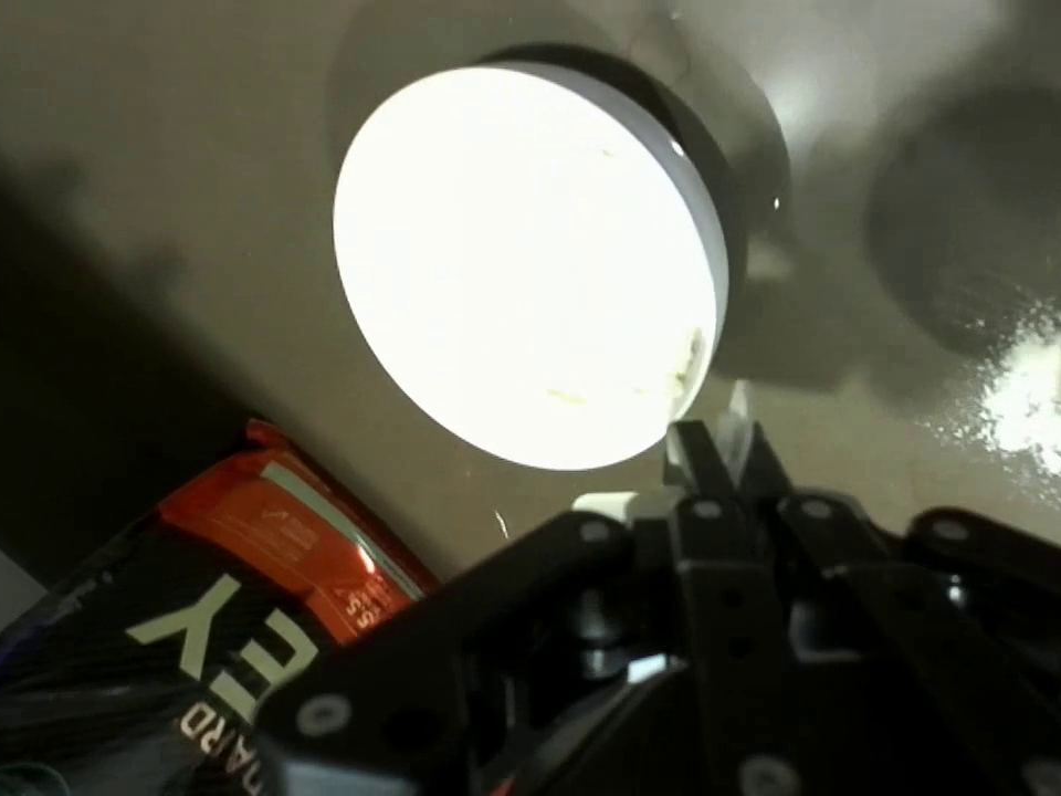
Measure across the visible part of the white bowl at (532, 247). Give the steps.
True size ~ 16.0 cm
Edge pixels: (507, 63), (557, 469)
Apparent size = sqrt((557 - 507)**2 + (469 - 63)**2) = 409 px
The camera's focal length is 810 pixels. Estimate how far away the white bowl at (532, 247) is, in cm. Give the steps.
Distance = focal length * true size / apparent size = 810 * 16.0 / 409 = 31.7 cm
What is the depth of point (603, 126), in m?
0.27
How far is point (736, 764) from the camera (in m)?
0.07
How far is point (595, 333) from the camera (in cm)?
31.8
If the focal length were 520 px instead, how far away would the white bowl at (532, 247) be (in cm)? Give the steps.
Distance = focal length * true size / apparent size = 520 * 16.0 / 409 = 20.3 cm
